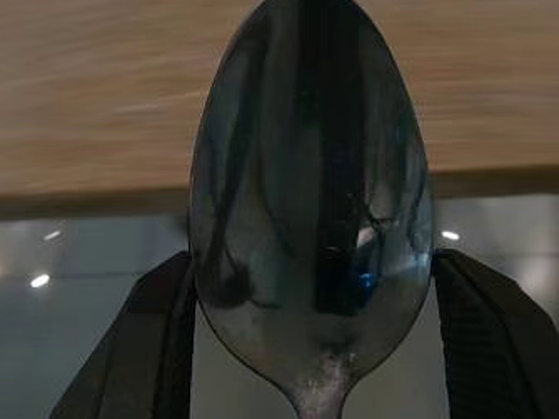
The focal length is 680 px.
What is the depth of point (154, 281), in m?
0.100
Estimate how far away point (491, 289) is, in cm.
9.3
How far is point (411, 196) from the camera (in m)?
0.102
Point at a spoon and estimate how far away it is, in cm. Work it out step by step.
Pixel: (311, 194)
Edge pixels: (197, 287), (428, 287)
Apparent span = 428 - 197 = 231 px
True span ≈ 3.5 cm
Distance = focal length · true span / apparent span = 680 · 3.5 / 231 = 10.3 cm
